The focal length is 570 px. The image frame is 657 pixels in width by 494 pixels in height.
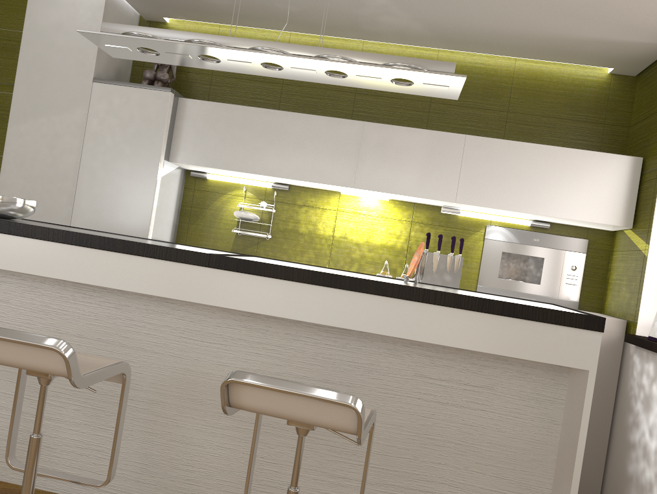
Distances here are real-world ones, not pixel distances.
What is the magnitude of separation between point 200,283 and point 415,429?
1.04 metres

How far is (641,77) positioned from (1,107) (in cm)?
419

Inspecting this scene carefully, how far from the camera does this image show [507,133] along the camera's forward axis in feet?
12.7

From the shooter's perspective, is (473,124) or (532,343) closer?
(532,343)

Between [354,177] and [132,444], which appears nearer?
[132,444]

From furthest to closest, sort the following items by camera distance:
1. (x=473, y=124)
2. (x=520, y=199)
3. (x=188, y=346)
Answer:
(x=473, y=124) > (x=520, y=199) > (x=188, y=346)

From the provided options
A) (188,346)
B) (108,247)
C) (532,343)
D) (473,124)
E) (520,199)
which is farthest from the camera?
(473,124)

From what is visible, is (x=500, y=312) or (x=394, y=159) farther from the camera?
(x=394, y=159)

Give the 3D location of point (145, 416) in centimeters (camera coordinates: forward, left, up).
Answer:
(244, 78, -72)

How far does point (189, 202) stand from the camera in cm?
412

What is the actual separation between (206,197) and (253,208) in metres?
0.38

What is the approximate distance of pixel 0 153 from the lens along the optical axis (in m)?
3.78

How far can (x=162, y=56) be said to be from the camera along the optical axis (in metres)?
2.66

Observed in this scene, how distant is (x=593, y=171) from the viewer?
11.4 ft

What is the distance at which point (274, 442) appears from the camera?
7.80ft

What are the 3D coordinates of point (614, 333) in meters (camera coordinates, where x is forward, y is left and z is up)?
(3.33, -1.66, -0.50)

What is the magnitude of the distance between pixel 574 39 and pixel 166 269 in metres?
2.71

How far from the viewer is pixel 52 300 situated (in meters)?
2.50

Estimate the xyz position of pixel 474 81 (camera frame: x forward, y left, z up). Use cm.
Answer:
(391, -100, 113)

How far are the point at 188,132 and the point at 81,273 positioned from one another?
5.69 feet

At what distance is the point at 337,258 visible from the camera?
398 centimetres

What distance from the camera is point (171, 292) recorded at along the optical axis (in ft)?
7.32

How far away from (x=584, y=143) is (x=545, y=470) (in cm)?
237
